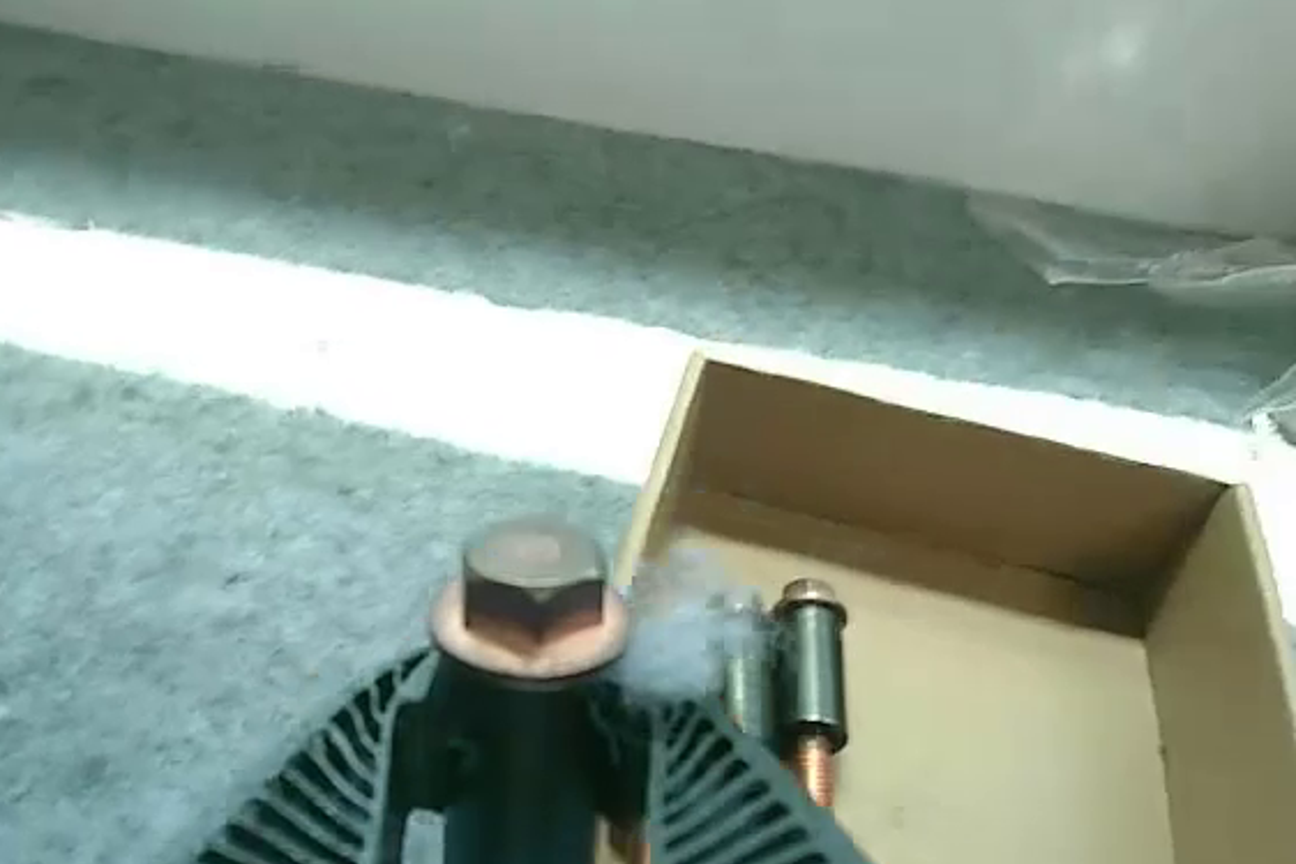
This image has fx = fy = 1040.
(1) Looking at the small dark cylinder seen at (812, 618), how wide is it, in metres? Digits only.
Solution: 0.015
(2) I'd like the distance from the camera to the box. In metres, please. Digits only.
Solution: 0.265
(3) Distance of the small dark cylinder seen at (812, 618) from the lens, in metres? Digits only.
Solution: 0.266
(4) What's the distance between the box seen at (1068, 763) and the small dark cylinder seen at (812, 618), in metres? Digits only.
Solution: 0.074
